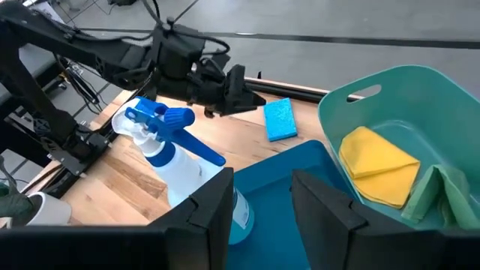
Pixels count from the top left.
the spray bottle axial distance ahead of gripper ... 0.101 meters
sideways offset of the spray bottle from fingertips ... Left by 0.089 meters
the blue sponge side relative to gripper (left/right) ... Right
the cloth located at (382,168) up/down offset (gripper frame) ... Down by 0.139 meters
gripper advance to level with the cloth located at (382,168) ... 0.270 meters
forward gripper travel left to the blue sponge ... 0.412 meters
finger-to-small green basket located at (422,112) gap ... 0.428 meters
